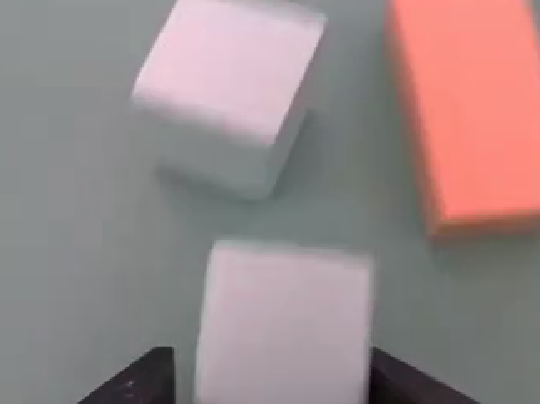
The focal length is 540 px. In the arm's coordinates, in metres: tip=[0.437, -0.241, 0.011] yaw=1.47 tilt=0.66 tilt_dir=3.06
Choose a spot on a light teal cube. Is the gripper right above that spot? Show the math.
Light teal cube: at (285, 334)
Going straight down, the gripper lands at: (263, 379)
Error right in the picture ≈ 0.002 m
Error up in the picture ≈ 0.005 m
Picture right, in the arm's axes = (cos(yaw), sin(yaw)) = (cos(1.47), sin(1.47)) = (0.101, 0.995)
Picture up, in the arm's axes = (-sin(yaw), cos(yaw)) = (-0.995, 0.101)
Move = error right × picture right + error up × picture up = 0.002 × (0.101, 0.995) + 0.005 × (-0.995, 0.101) = (-0.005, 0.002) m
Goal = tip + move = (0.437, -0.241) + (-0.005, 0.002) = (0.432, -0.239) m
Distance to move = √((-0.005)² + 0.002²) = 0.005 m
Lined up (within 0.02 m)? 0.005 < 0.02, so yes
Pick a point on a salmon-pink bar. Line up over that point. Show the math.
Salmon-pink bar: at (483, 95)
Going straight down, the gripper lands at: (263, 379)
Error right in the picture ≈ 0.050 m
Error up in the picture ≈ 0.060 m
Picture right, in the arm's axes = (cos(yaw), sin(yaw)) = (cos(1.47), sin(1.47)) = (0.101, 0.995)
Picture up, in the arm's axes = (-sin(yaw), cos(yaw)) = (-0.995, 0.101)
Move = error right × picture right + error up × picture up = 0.050 × (0.101, 0.995) + 0.060 × (-0.995, 0.101) = (-0.055, 0.056) m
Goal = tip + move = (0.437, -0.241) + (-0.055, 0.056) = (0.382, -0.185) m
Distance to move = √((-0.055)² + 0.056²) = 0.078 m
Lined up to begin with (within 0.02 m)? 0.078 ≥ 0.02, so no
